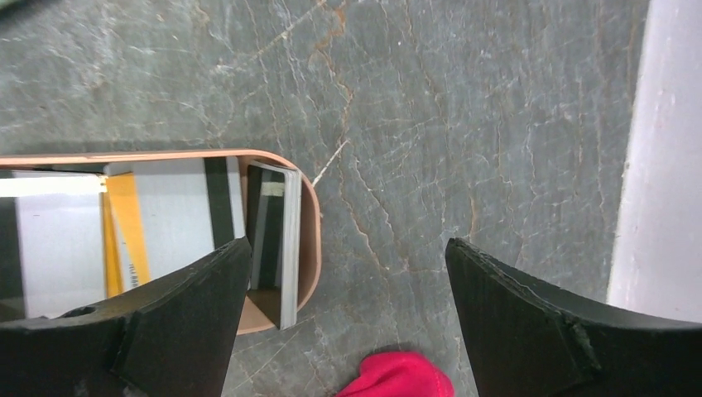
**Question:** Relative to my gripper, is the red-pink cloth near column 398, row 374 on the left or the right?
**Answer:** Right

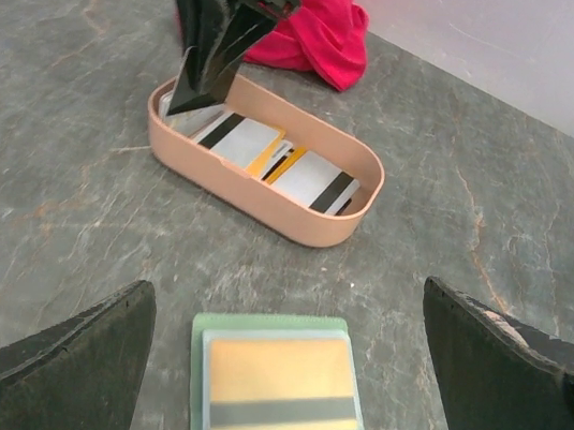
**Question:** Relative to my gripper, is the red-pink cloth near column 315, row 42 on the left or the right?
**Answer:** Right

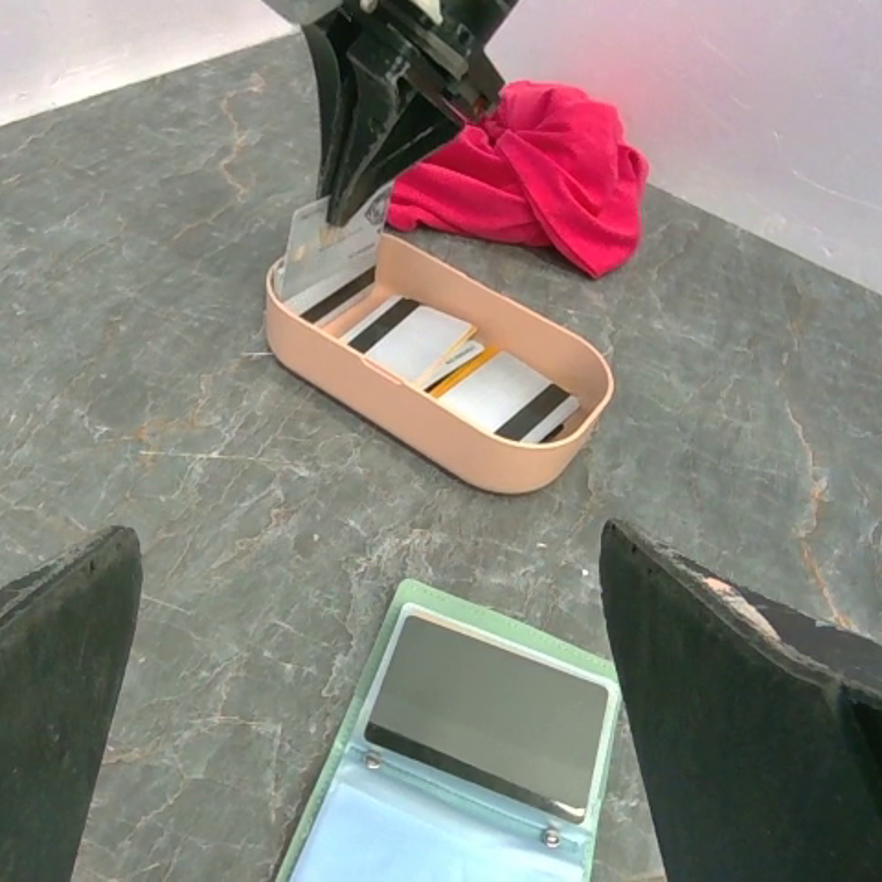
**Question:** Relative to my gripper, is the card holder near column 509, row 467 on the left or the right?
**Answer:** Right

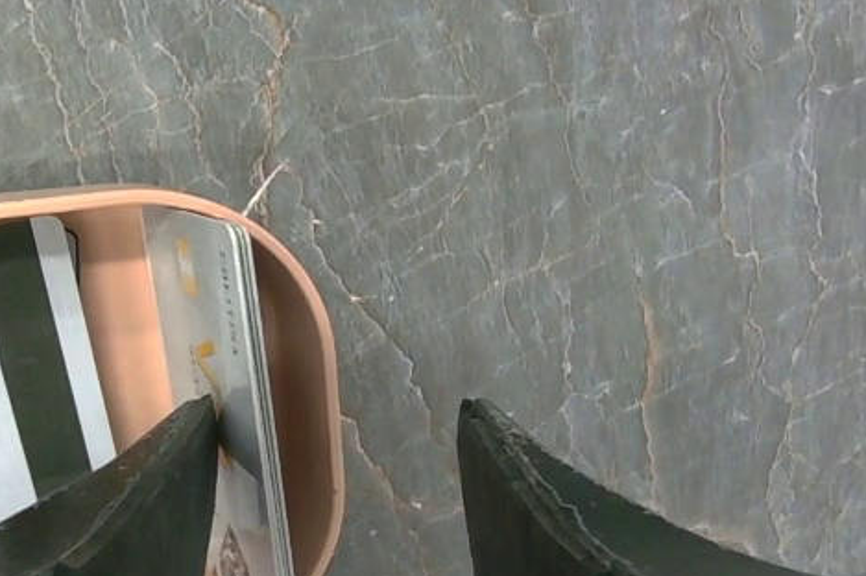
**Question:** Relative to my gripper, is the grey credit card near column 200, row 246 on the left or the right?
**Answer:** Left

